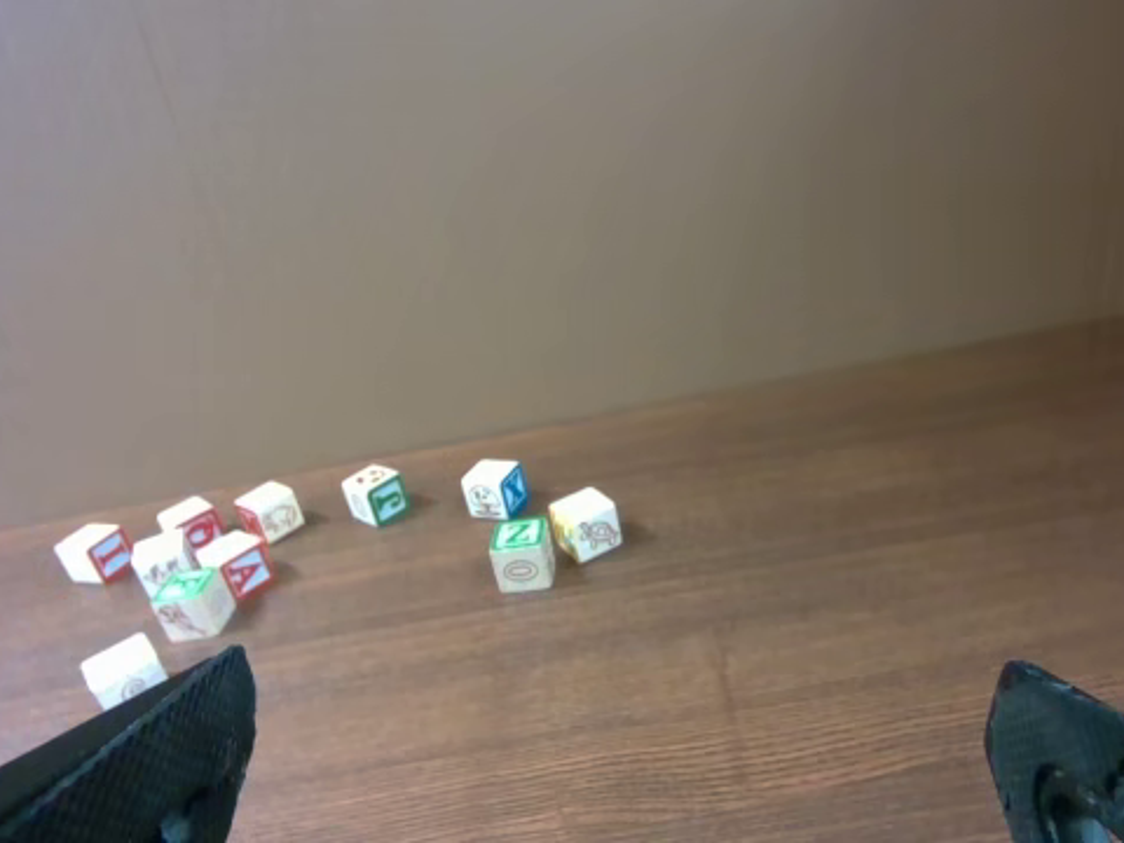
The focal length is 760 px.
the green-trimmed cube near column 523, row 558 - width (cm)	3.4
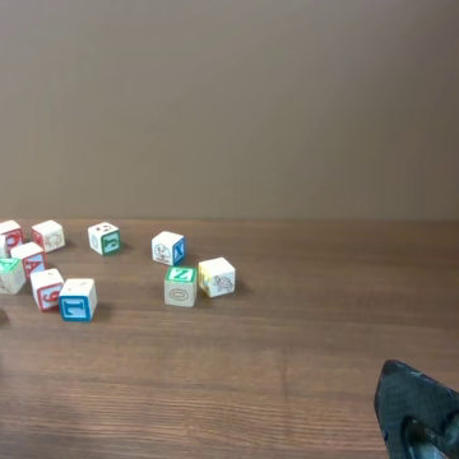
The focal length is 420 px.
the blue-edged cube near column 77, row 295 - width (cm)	3.6
